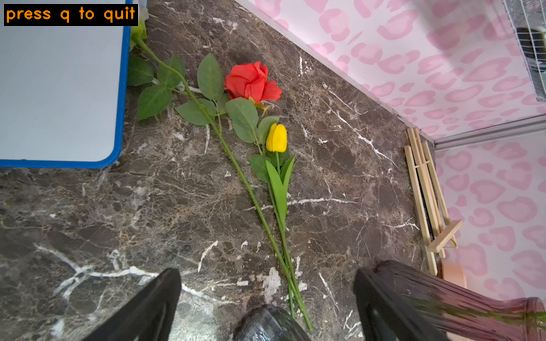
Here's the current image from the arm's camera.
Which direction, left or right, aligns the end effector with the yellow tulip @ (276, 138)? right
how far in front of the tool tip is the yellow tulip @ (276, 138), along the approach 231 mm
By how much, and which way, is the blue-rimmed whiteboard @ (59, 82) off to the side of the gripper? 201 mm left
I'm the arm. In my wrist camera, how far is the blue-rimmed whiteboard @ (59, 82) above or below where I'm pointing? 76 mm up
